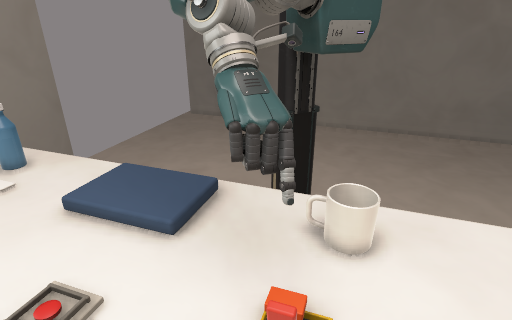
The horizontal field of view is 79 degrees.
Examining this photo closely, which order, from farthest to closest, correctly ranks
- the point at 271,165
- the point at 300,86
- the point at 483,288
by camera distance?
1. the point at 300,86
2. the point at 483,288
3. the point at 271,165

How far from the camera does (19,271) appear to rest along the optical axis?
1.674ft

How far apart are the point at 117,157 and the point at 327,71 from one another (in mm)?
2498

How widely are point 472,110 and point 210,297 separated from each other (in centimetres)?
380.6

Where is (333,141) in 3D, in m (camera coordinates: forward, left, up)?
(3.423, -0.851, 0.203)

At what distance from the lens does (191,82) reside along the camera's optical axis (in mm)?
4329

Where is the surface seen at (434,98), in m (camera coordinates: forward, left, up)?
(3.413, -1.954, 0.673)

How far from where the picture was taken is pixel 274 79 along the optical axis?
12.877 ft

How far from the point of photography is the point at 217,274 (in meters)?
0.504

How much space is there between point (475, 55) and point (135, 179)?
3644 millimetres

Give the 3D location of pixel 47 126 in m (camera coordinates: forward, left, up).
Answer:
(2.420, 1.618, 0.260)

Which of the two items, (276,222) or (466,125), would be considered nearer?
(276,222)

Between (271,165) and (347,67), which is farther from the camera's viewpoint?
(347,67)

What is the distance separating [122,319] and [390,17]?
144.84 inches

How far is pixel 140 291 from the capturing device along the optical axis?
1.548ft

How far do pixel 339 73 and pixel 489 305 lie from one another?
3.478 m

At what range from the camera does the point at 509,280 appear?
0.492m

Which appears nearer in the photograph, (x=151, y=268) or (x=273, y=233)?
(x=151, y=268)

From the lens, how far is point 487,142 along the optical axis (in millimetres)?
3393

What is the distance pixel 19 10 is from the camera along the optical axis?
2121 millimetres

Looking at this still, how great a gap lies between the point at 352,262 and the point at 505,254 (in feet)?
0.903

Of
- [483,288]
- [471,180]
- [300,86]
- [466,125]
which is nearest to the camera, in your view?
[483,288]

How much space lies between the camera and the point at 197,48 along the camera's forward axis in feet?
13.490
